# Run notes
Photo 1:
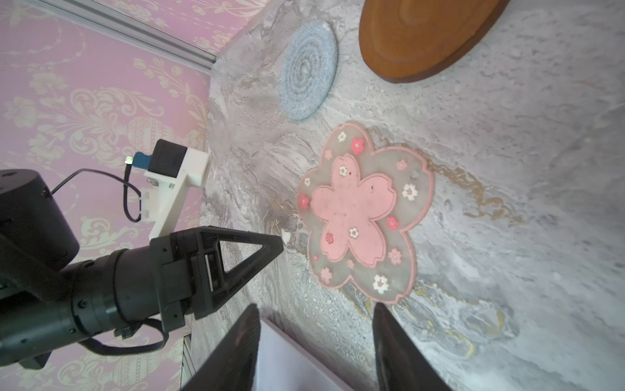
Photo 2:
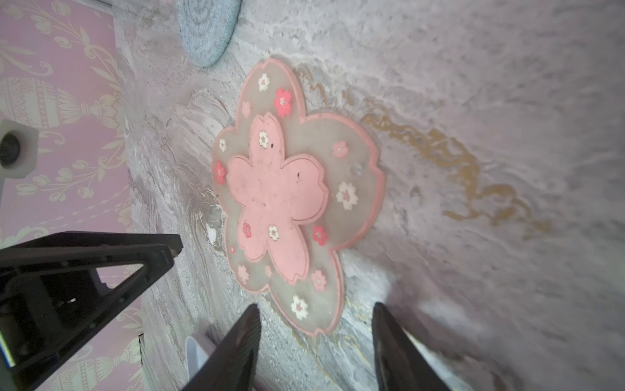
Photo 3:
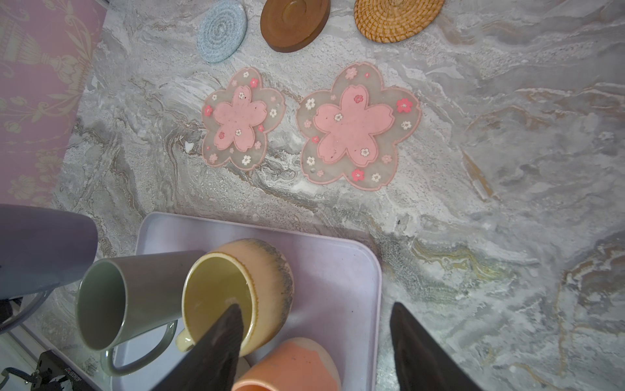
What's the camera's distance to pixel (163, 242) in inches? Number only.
13.8

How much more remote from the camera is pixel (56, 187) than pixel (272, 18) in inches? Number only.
6.2

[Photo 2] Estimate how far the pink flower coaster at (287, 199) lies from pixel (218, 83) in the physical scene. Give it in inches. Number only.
4.5

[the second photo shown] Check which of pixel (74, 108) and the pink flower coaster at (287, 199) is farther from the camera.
pixel (74, 108)

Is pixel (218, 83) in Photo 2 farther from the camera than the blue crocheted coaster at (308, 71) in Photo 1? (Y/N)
N.

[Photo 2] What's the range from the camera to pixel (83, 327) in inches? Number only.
4.8

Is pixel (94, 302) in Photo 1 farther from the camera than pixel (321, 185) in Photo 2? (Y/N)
Y.

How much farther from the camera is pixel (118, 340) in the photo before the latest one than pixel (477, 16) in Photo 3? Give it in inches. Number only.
11.9

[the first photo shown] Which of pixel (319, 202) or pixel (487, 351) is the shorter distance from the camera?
pixel (487, 351)

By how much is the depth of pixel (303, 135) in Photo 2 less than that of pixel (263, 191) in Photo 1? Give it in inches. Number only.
8.4

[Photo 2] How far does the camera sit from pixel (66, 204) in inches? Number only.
17.5

